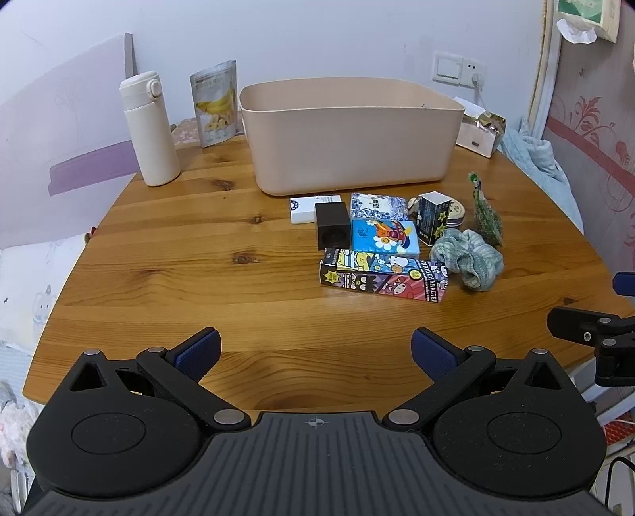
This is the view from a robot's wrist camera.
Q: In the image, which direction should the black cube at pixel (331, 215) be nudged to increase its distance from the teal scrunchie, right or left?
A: Left
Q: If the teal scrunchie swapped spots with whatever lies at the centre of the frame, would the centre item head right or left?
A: Right
